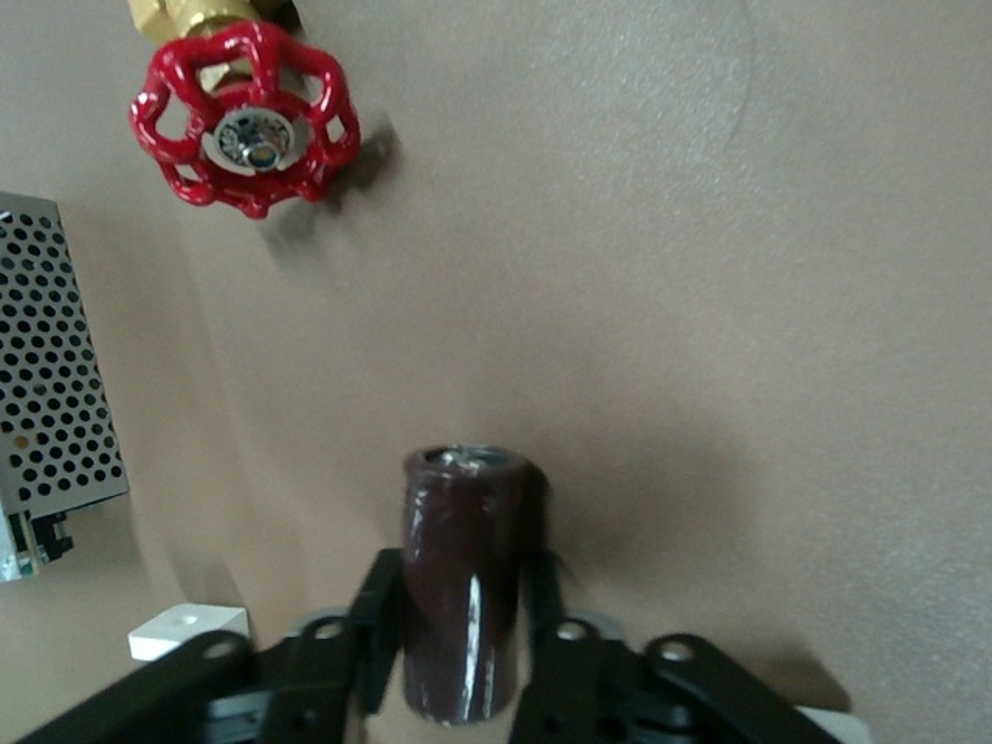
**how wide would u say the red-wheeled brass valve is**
1.8 inches

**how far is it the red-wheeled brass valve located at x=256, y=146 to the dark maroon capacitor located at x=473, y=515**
3.9 inches

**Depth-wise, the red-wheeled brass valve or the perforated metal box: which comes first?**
The red-wheeled brass valve

